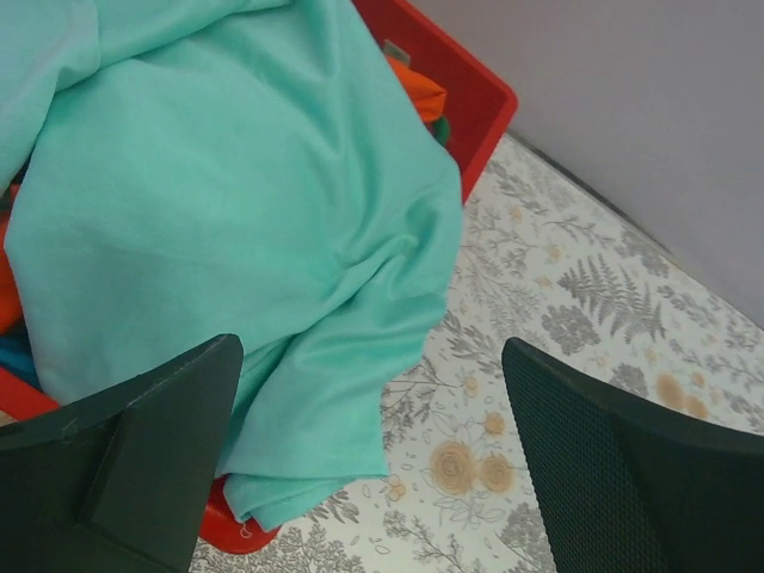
1. How far is it, along the gripper's heading, from the fingertips to the teal cloth at (245, 179)?
4.2 inches
2. Should the end effector go left or right so it's aligned with the teal cloth at (245, 179)?
Left
